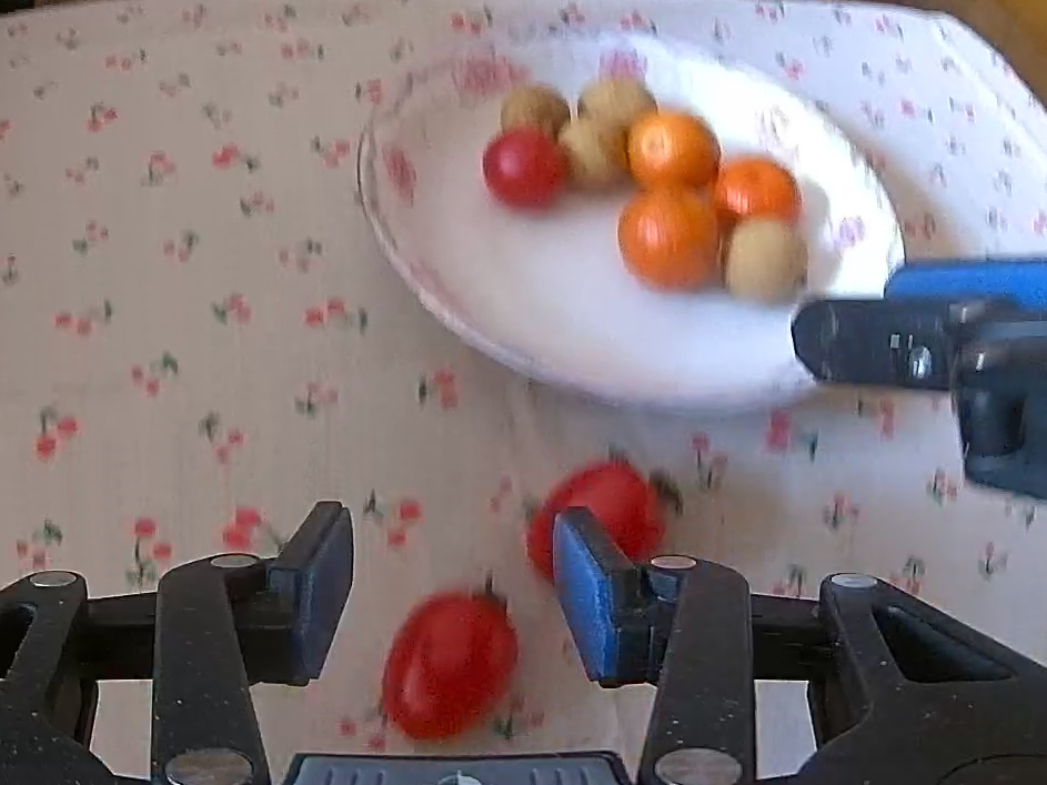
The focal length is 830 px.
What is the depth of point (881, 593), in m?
0.092
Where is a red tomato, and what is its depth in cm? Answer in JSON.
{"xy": [451, 657], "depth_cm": 17.4}
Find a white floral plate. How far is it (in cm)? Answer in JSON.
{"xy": [537, 291], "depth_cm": 26.4}
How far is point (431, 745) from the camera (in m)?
0.182
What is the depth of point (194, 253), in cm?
26.9
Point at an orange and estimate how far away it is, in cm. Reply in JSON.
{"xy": [667, 231], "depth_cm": 25.2}
